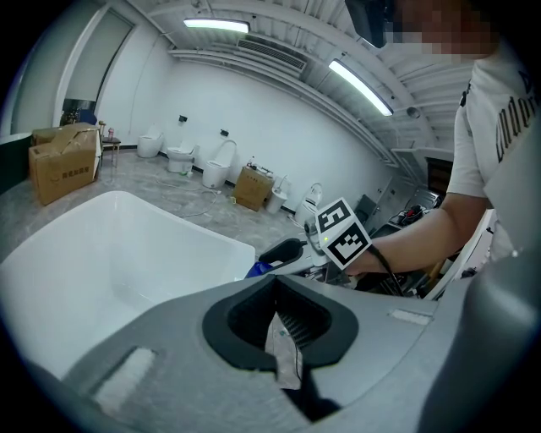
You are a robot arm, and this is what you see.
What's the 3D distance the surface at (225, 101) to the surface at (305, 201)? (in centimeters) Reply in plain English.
The actual distance between the surface at (225, 101) and the surface at (305, 201) is close to 303.1 cm.

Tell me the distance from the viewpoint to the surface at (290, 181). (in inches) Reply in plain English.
The z-distance from the camera to the surface at (290, 181) is 118.8 in.

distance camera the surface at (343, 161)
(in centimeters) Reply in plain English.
In this image, the depth of the surface at (343, 161) is roughly 285.6 cm.

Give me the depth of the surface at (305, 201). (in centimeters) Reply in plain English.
From the lens, the surface at (305, 201) is about 308.6 cm away.

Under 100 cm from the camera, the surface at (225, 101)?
no

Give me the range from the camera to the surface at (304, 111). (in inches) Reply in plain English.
The camera sees the surface at (304, 111) at a depth of 93.4 in.

